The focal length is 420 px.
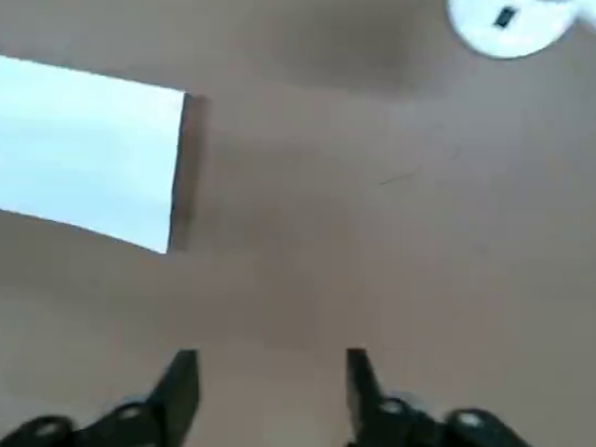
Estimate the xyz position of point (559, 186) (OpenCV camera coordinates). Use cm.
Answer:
(31.6, -4.5, 50.2)

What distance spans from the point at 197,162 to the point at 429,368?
42.1cm

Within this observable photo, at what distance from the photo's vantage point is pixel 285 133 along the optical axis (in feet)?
1.737

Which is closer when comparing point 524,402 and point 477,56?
point 477,56

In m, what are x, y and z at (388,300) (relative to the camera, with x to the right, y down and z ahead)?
(0.122, 0.103, 0.562)

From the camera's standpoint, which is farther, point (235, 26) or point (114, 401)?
point (114, 401)

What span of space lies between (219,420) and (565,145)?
605 mm

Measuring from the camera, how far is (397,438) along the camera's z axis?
92mm

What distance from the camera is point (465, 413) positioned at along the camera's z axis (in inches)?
4.01

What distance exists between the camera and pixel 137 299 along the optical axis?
2.003ft

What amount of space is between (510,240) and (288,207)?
283 millimetres

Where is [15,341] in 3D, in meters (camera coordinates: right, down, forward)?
(-0.444, 0.185, 0.657)

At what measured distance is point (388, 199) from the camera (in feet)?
1.743

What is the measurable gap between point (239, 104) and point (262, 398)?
421mm

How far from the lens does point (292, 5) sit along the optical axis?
0.493m

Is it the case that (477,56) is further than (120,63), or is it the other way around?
(120,63)

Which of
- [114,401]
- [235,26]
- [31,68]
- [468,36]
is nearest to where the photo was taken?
[468,36]

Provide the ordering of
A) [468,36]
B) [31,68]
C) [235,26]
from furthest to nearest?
1. [31,68]
2. [235,26]
3. [468,36]

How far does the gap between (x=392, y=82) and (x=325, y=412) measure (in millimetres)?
466

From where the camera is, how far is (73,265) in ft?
2.009

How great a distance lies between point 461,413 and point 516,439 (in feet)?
0.040

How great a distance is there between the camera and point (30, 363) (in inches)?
26.08

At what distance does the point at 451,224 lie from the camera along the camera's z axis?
528 mm
